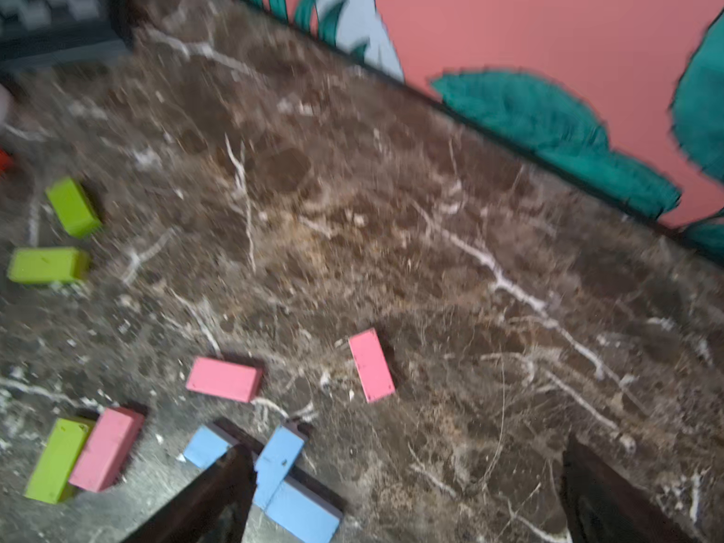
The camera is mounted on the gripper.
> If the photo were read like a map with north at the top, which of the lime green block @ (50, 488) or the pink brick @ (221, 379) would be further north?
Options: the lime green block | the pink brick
the pink brick
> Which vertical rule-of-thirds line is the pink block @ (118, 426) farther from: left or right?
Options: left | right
right
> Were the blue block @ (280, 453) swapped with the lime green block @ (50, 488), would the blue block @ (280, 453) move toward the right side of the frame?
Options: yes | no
no
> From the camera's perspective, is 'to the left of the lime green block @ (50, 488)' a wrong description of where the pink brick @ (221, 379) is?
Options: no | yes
yes
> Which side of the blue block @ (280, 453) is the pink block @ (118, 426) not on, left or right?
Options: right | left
right
